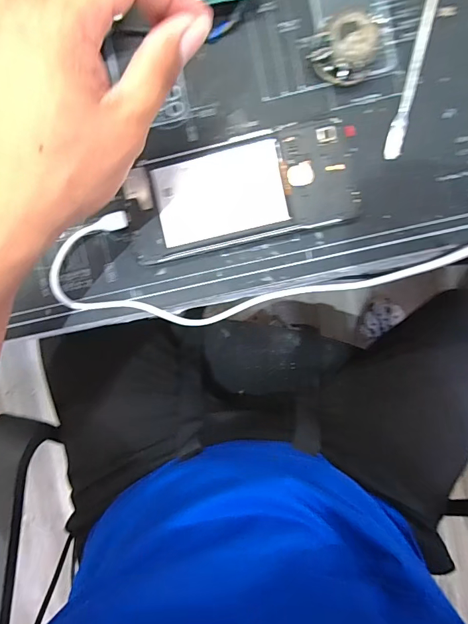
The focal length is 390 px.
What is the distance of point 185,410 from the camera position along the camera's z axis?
1.488ft

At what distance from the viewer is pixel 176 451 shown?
420mm

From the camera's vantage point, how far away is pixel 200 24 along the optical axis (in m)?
0.196

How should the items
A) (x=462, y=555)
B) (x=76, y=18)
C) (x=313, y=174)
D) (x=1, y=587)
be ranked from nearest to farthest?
(x=76, y=18)
(x=313, y=174)
(x=1, y=587)
(x=462, y=555)

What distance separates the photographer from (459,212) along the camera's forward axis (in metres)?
0.283

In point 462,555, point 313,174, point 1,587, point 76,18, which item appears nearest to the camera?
point 76,18

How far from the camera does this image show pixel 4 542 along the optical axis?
384mm

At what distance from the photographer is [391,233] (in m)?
0.285

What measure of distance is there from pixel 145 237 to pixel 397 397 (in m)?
0.367

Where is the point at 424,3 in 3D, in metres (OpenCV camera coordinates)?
(0.127, -0.205, 0.278)

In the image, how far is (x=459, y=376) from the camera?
489 millimetres

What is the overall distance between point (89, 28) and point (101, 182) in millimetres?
59

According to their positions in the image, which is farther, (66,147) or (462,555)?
(462,555)

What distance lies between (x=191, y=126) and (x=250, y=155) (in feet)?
0.159

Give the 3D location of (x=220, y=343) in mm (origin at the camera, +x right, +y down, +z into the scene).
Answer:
(-20, 47, 576)

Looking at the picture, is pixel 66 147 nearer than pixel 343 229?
Yes

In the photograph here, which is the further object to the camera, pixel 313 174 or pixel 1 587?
pixel 1 587

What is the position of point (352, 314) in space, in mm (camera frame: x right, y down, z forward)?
(314, 8, 1055)

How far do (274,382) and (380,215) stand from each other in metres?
0.339

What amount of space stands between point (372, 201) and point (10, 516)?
0.450 m

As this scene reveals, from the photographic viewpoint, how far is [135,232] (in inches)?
10.86

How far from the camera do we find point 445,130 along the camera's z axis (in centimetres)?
28.2

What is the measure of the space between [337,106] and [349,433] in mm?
349
